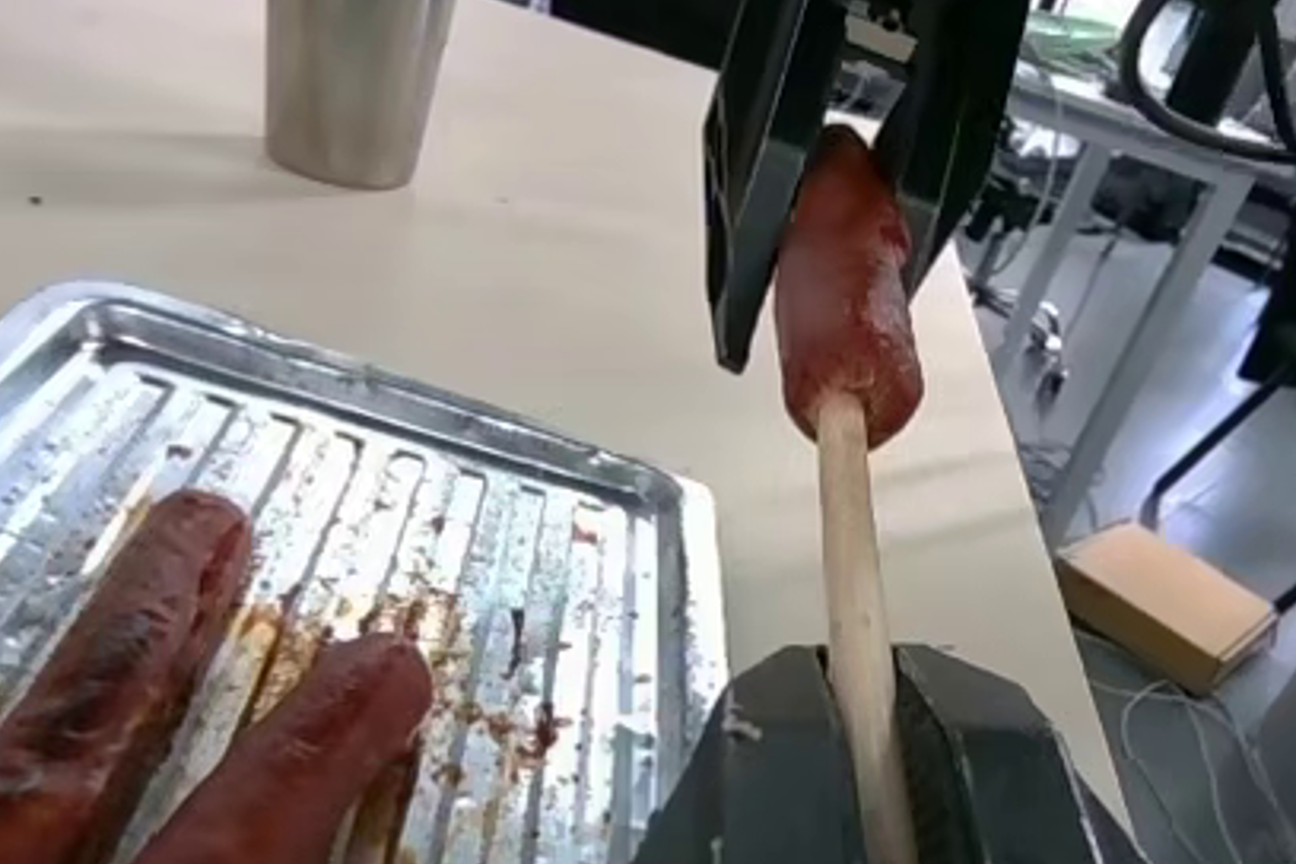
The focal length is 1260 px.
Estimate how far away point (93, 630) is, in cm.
18.2
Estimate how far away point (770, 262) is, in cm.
18.1
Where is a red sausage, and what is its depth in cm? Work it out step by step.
Location: (840, 290)
Endpoints: (776, 292), (903, 281)
Size in the image = √((903 − 776)² + (292 − 281)²) = 127 px
True size ≈ 1.6 cm
Depth = focal length × true size / size in the image = 1260 × 1.6 / 127 = 15.9 cm
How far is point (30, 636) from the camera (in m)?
0.19
